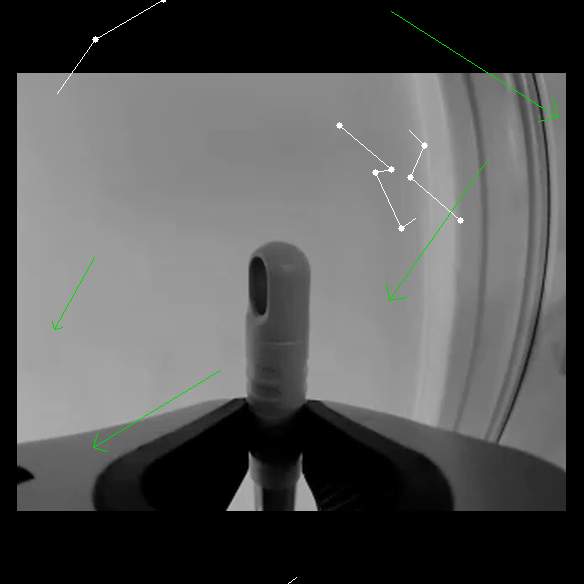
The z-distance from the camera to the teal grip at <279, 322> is 0.09 m.
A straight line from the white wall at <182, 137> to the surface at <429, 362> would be 0.29 m long.
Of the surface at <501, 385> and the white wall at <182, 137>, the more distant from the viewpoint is the surface at <501, 385>.
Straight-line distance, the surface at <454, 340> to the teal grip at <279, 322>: 0.16 m.
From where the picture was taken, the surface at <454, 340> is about 0.18 m away.
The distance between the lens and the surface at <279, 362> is 0.10 m.
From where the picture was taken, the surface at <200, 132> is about 0.18 m away.
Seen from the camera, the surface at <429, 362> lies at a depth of 0.21 m.
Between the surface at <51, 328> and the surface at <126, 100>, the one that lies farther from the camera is the surface at <51, 328>.
